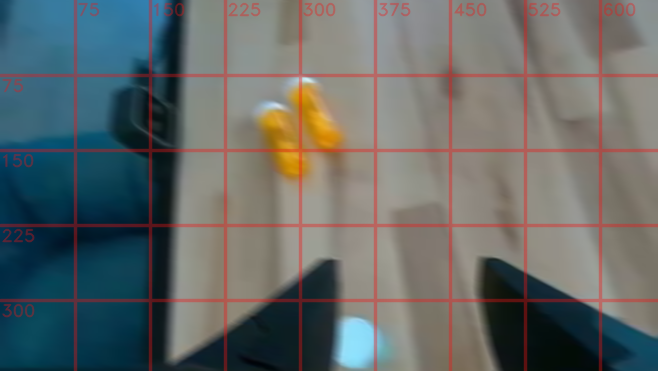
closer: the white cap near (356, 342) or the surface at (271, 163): white cap near (356, 342)
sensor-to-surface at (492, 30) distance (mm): 364
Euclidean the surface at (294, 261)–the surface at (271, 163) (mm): 91
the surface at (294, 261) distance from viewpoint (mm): 335
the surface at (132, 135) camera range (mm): 368
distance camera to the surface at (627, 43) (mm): 321
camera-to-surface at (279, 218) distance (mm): 354
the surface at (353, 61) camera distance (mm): 396
